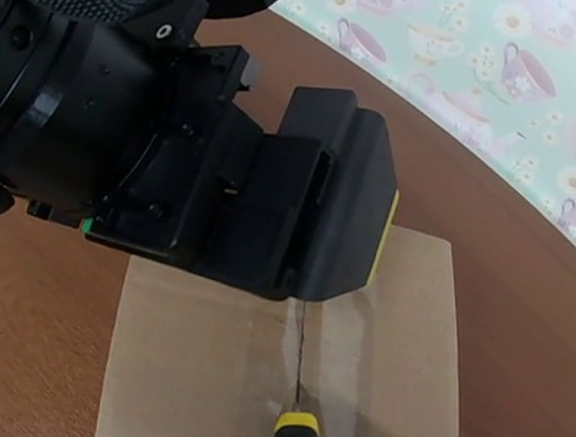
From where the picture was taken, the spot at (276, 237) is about 136 millimetres away.
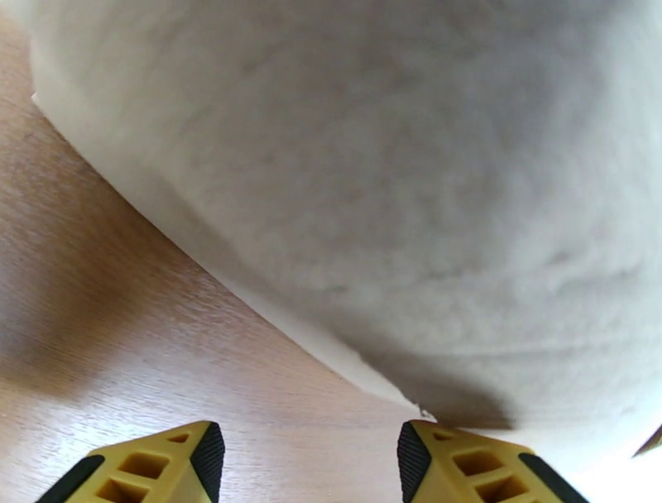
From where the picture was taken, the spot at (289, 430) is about 167 millimetres away.
